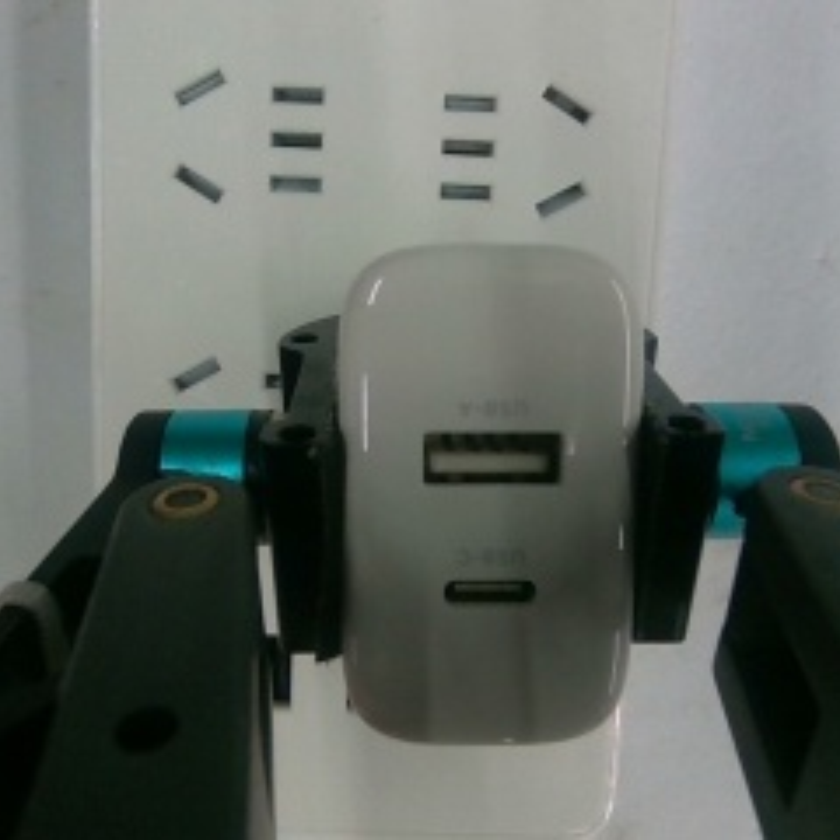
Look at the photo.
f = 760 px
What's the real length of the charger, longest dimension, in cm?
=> about 5.9cm
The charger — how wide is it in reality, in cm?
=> about 3.3cm
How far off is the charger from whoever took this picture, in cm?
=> about 8.8cm
